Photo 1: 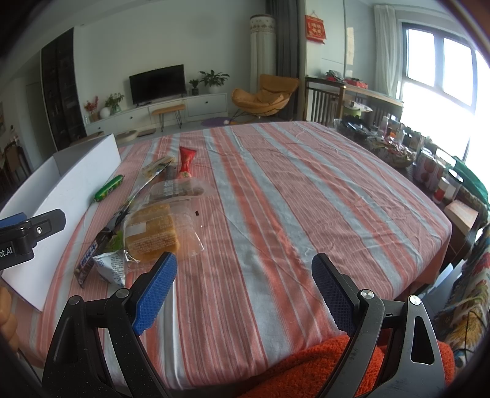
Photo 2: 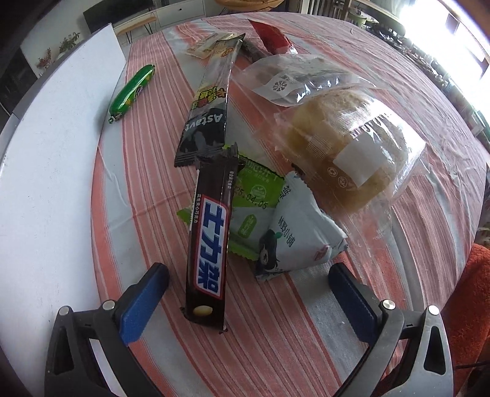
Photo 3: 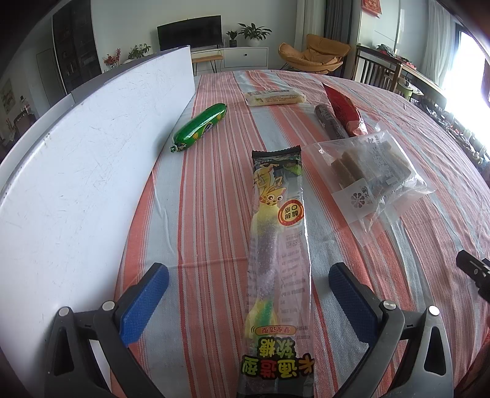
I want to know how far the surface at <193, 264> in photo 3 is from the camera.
0.12 metres
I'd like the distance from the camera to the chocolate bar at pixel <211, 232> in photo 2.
0.09 metres
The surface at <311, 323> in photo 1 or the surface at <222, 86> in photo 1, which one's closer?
The surface at <311, 323> in photo 1
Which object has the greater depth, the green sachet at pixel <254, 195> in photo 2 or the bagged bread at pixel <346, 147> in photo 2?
The green sachet
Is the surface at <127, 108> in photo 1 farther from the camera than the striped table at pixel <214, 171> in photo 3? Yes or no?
Yes
